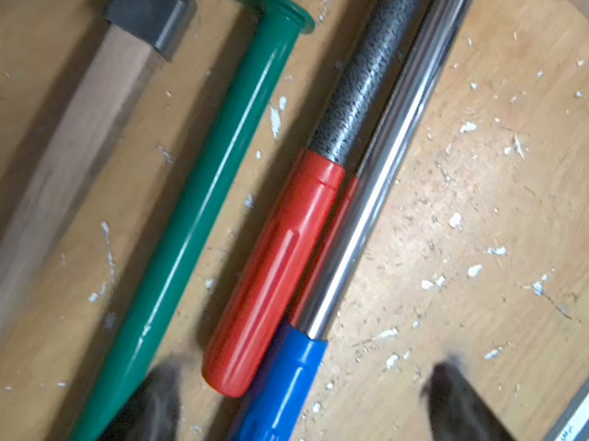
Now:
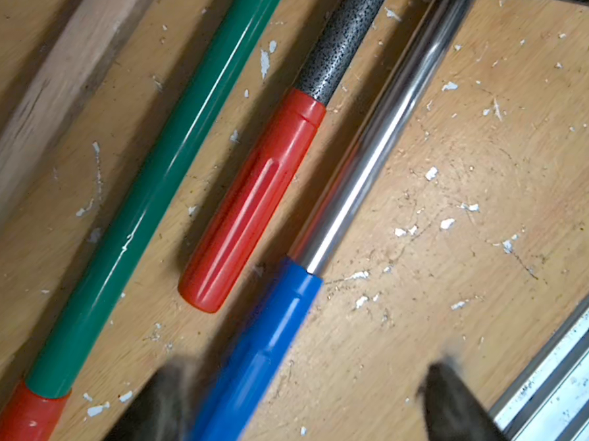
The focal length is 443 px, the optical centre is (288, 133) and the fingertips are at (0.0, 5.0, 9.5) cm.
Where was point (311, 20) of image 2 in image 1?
[322, 72]
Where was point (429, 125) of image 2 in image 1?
[449, 170]
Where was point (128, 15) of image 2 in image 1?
[130, 91]
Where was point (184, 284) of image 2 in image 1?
[209, 367]
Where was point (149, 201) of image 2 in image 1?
[165, 284]
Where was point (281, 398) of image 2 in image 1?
out of view
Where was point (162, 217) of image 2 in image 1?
[180, 297]
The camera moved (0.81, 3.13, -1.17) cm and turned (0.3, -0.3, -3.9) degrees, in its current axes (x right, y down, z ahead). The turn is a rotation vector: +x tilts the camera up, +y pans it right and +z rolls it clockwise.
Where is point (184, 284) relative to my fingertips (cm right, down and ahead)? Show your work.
Same point in image 1: (209, 367)
Lens distortion: small
Corrected for the turn = (209, 367) rotated by (-0.3, 0.3, 3.9) degrees = (195, 364)
Shift in y = 364 - 284 = 80 px
Pixels from centre = 364 - 133 = 231 px
Depth = (focal length * move down - pixels from centre * move ahead) / shift = (443 * 3.13 - 231 * (-1.17)) / 80 = (1386.59 - (-270.27)) / 80 = 1656.86 / 80 = 20.7 cm
Right of the camera: about -4.9 cm
Down from the camera: about 6.7 cm
From the fingertips = (right, down, depth) - fingertips = (-4.9, 6.7, 20.7) - (0.0, 5.0, 9.5) = (-4.9, 1.7, 11.2) cm
Between the fingers? no
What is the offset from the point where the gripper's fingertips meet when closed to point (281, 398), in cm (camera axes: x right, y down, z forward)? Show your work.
Same point in image 1: out of view, so can't triangulate
Depth: about 24.6 cm
Right of the camera: about -0.4 cm
Down from the camera: about 13.8 cm
From the fingertips = (right, down, depth) - fingertips = (-0.4, 13.8, 24.6) - (0.0, 5.0, 9.5) = (-0.4, 8.8, 15.1) cm
Between the fingers? no
